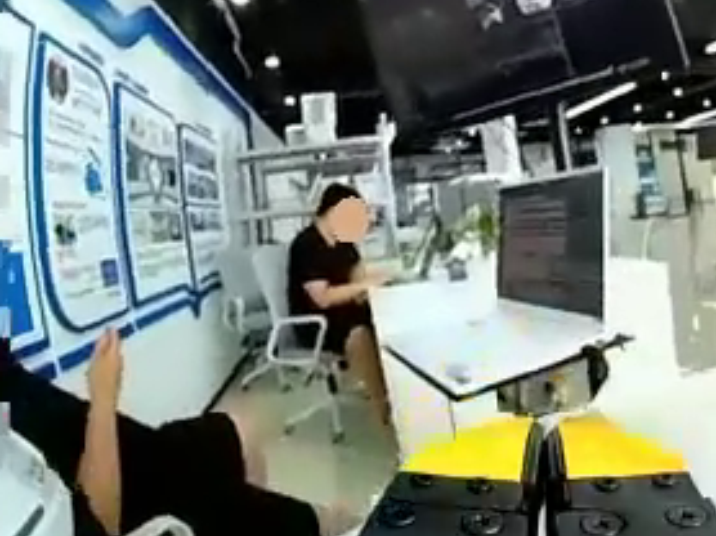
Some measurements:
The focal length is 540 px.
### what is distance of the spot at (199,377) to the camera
roughly 11 feet

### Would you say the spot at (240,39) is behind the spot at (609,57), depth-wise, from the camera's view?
yes

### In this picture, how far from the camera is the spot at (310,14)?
roughly 13 feet

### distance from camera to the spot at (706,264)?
roughly 14 feet

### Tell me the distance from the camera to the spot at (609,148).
roughly 15 feet

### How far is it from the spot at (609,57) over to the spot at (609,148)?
roughly 14 feet

